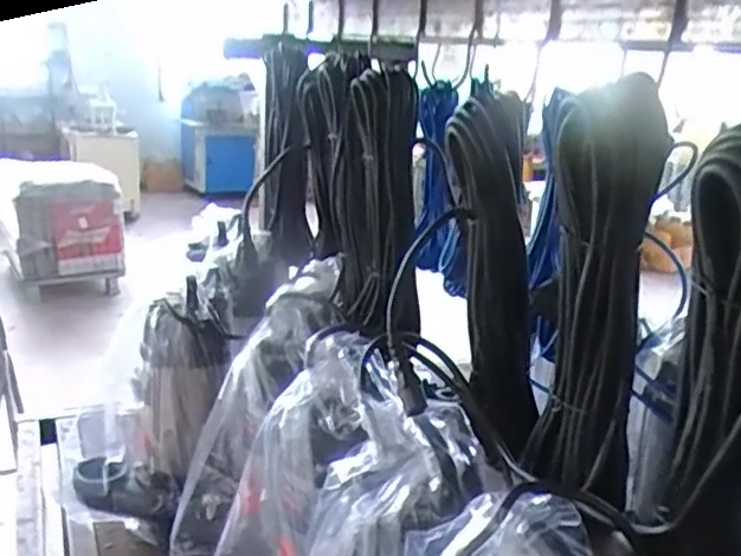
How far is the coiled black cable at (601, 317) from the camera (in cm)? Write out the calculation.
Endpoints: (623, 77), (568, 485)
Physical span ≈ 30.5 cm
Span in pixels = √((623 - 568)² + (485 - 77)²) = 412 px
Focal length ≈ 740 px
Distance = focal length · physical span / span in pixels = 740 · 30.5 / 412 = 54.8 cm
